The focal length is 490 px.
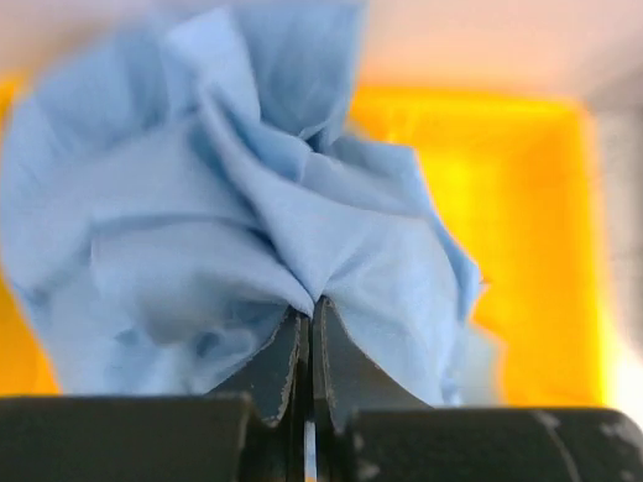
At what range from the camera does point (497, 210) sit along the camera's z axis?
0.376 m

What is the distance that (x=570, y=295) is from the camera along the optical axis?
326 mm

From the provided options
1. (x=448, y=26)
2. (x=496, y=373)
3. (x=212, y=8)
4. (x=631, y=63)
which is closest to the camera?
(x=212, y=8)

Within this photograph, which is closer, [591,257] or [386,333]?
[386,333]

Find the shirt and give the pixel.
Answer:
(224, 214)

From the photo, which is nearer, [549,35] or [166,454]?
[166,454]

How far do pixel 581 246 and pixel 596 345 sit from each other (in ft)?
0.213

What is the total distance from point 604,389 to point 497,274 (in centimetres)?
10.5

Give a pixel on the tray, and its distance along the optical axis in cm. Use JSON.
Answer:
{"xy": [521, 237], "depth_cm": 36.1}

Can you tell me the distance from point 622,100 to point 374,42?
0.223 meters

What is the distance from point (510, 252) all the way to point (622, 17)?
0.548ft

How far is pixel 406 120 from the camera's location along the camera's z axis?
33.4 cm

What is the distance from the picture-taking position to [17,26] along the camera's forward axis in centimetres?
24.3

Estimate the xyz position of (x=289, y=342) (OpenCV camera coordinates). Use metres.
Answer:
(-0.007, 0.022, 0.105)

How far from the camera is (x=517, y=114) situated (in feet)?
1.097

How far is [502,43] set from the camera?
0.928 feet

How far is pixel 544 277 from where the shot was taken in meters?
0.343

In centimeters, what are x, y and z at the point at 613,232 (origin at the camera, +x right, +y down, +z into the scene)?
(23.9, -0.7, 39.5)

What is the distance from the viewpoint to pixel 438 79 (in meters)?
0.323
